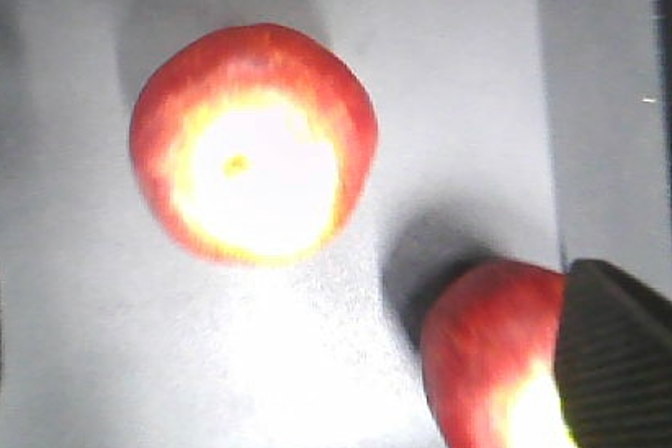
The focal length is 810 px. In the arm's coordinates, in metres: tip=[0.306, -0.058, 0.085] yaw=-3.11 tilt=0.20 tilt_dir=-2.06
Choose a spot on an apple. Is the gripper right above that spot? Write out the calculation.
Apple: pixel (254, 126)
Spot straight below the gripper: (234, 161)
Offset right in the picture ≈ 0.005 m
Offset up in the picture ≈ 0.010 m
Picture right, in the arm's axes = (cos(yaw), sin(yaw)) = (cos(-3.11), sin(-3.11)) = (-1.000, -0.032)
Picture up, in the arm's axes = (-sin(yaw), cos(yaw)) = (0.032, -1.000)
Move = offset right × picture right + offset up × picture up = 0.005 × (-1.000, -0.032) + 0.010 × (0.032, -1.000) = (-0.005, -0.010) m
Goal = tip + move = (0.306, -0.058) + (-0.005, -0.010) = (0.301, -0.068) m
Length of the move = √((-0.005)² + (-0.010)²) = 0.011 m
Lined up (within 0.02 m)? 0.011 < 0.02, so yes
